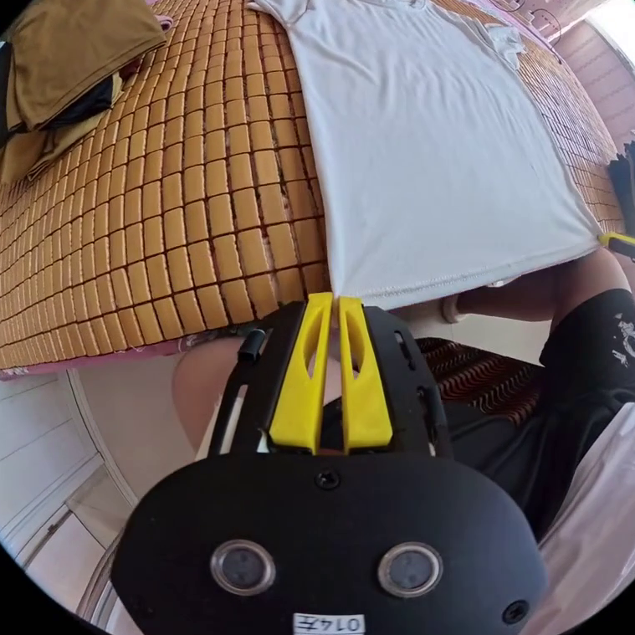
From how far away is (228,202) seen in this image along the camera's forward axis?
204 mm

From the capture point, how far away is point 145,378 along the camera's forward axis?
0.778 meters

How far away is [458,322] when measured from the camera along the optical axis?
897mm

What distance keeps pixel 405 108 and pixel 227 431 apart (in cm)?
35.9

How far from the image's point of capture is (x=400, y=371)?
0.080 meters

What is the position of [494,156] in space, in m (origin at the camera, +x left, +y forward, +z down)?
(-0.250, 0.224, -0.226)

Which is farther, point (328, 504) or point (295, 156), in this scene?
point (295, 156)

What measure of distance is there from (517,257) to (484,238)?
0.067 m

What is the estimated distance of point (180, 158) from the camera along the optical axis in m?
0.196

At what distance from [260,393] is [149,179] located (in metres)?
0.272

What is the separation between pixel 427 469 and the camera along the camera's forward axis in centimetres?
4.9

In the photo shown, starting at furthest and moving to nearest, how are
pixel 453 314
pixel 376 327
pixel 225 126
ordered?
pixel 453 314
pixel 225 126
pixel 376 327

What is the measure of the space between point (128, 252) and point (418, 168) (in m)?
0.335

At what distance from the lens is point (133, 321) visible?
208 millimetres

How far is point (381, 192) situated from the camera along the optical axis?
218 mm

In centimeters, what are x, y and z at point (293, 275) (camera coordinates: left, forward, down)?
(2.3, 21.6, -3.8)

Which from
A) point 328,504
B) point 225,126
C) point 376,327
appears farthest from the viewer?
point 225,126

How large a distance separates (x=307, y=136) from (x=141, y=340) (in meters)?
0.282

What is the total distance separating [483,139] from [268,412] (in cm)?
40.6

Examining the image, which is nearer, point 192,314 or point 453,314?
point 192,314

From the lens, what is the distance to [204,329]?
0.220 m

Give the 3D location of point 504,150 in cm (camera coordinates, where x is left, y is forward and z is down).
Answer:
(-27.8, 22.4, -24.6)

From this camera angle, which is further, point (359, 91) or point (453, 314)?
point (453, 314)
